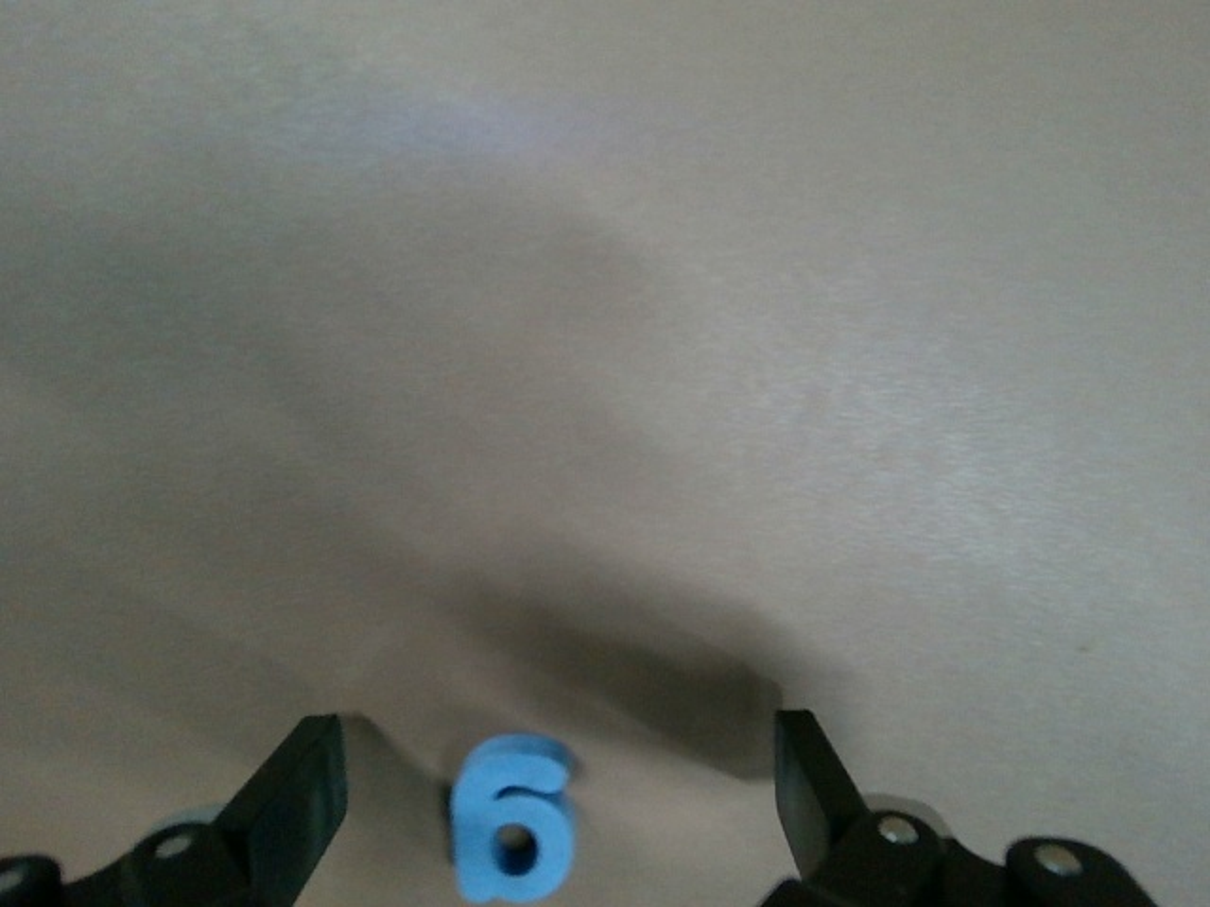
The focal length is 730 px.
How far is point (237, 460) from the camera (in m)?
0.141
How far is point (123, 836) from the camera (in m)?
0.152
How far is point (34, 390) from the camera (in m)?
0.139
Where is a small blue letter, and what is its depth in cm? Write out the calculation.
Location: (509, 819)
Edges: (451, 821), (574, 815)
Apparent size = sqrt((574 - 451)^2 + (821 - 815)^2) = 123 px
Physical size: about 2.4 cm
Distance = focal length * physical size / apparent size = 730 * 2.4 / 123 = 14.2 cm
